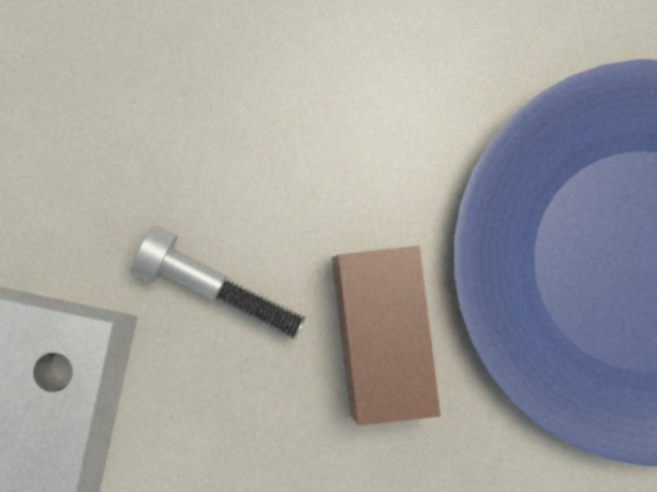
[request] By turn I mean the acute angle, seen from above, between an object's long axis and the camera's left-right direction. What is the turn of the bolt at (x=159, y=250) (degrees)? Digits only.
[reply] 27
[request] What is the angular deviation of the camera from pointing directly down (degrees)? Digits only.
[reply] 6
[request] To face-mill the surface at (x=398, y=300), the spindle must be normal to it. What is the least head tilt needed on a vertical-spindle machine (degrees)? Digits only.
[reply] 0
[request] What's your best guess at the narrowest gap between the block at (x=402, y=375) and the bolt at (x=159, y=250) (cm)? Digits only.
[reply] 1.2
